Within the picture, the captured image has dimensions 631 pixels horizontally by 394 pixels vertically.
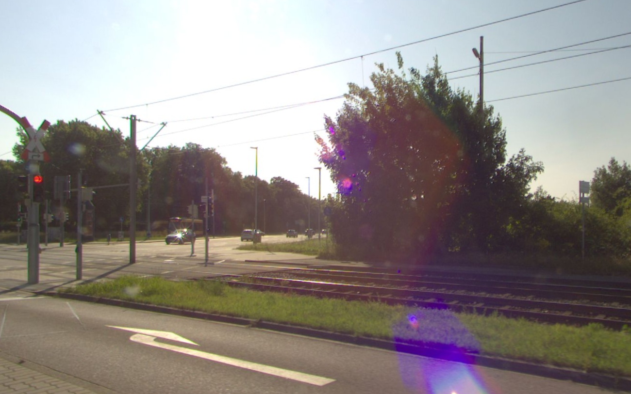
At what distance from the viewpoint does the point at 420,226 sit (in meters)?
25.3

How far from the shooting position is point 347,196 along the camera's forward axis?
29333 millimetres

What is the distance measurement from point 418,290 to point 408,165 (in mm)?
14076

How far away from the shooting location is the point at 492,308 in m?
9.41

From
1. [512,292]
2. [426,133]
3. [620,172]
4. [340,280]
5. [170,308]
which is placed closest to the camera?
[170,308]

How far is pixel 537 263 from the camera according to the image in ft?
65.9

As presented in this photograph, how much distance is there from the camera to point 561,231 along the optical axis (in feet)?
68.1

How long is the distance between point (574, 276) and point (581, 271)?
64.5 inches

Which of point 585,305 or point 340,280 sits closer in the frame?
point 585,305

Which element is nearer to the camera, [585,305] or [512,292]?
[585,305]

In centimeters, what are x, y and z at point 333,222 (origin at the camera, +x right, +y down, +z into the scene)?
(118, 156, 3023)

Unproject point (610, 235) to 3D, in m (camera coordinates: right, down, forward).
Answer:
(12.77, 1.57, 19.25)

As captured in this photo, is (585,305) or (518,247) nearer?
(585,305)

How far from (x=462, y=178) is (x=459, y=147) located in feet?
6.71

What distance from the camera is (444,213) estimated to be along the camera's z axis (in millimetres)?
24791

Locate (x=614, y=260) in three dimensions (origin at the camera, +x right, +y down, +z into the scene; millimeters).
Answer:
(12274, 2505, 18213)

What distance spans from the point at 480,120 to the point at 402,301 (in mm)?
14390

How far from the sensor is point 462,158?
22885mm

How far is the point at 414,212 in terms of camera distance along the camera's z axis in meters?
25.9

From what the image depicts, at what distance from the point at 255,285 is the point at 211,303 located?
198 inches

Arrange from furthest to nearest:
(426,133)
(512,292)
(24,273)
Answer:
(426,133), (24,273), (512,292)

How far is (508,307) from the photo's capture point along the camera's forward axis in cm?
1046

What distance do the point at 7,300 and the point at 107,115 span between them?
15426mm
